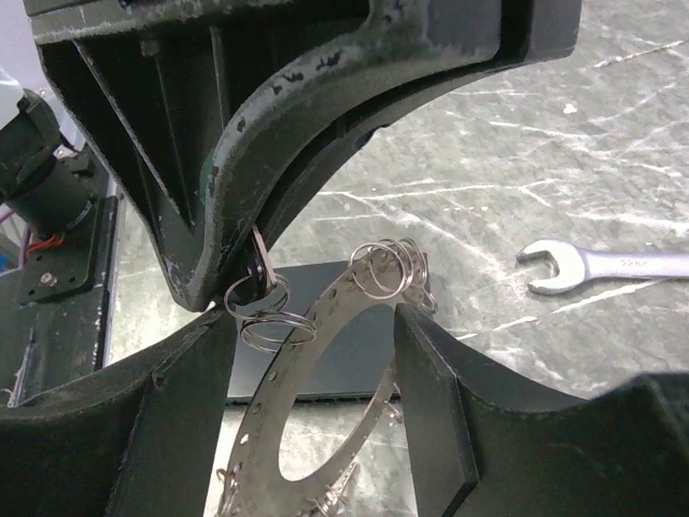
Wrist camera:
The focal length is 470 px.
If I'm looking through this camera, how far away is the point at (404, 347)?
A. 57.8 centimetres
B. 27.0 centimetres
C. 12.6 centimetres
D. 5.9 centimetres
Answer: C
which one closer to camera, the point at (336, 116) or the point at (92, 179)?
A. the point at (336, 116)
B. the point at (92, 179)
Answer: A
Ranking the point at (476, 224) and the point at (245, 44) by distance from the camera, which comes out farther?
A. the point at (476, 224)
B. the point at (245, 44)
Answer: A
If I drew a straight line from the point at (425, 326) to the point at (460, 275), how long would it be?
A. 14.2 centimetres
B. 23.9 centimetres
Answer: B
Work out how far the point at (460, 275) is from the camera's viewpoint.
A. 22.7 centimetres
B. 34.7 centimetres
Answer: B
Tell me the distance between the camera and the point at (425, 326).
A. 6.6 centimetres
B. 3.7 centimetres
C. 20.7 centimetres
D. 11.7 centimetres
Answer: D
Distance, the point at (404, 347) to the point at (336, 116)?
A. 3.3 centimetres
B. 7.1 centimetres
C. 1.5 centimetres
D. 0.7 centimetres
Answer: B
